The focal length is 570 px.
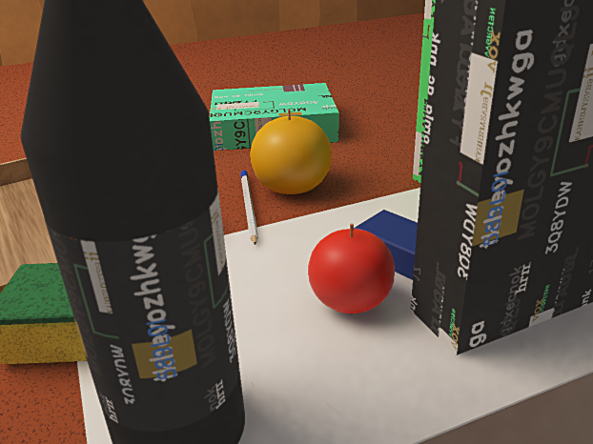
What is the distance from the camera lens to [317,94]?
0.73 meters

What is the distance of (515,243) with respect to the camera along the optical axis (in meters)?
0.35

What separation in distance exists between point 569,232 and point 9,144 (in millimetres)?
661

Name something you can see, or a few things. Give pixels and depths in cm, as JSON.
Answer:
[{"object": "box", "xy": [265, 106], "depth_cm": 70.3}, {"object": "pencil", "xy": [249, 207], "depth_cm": 54.4}]

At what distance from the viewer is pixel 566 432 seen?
3.935ft

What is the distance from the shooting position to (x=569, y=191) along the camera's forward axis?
13.59 inches

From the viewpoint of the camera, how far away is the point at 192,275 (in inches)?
9.75

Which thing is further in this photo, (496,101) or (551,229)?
(551,229)

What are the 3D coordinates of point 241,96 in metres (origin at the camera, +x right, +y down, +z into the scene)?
(-0.071, -0.161, 0.739)

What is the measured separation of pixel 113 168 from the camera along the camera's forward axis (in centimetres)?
21.0

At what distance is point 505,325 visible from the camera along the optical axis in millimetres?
381

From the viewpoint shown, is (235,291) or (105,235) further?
(235,291)

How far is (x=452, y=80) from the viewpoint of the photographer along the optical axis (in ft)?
1.02

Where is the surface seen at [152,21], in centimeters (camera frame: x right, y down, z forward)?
(-5.5, -7.7, 21.9)

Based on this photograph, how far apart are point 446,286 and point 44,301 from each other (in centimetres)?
26.0

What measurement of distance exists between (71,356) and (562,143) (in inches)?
13.03

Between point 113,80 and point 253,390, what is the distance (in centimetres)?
21.8
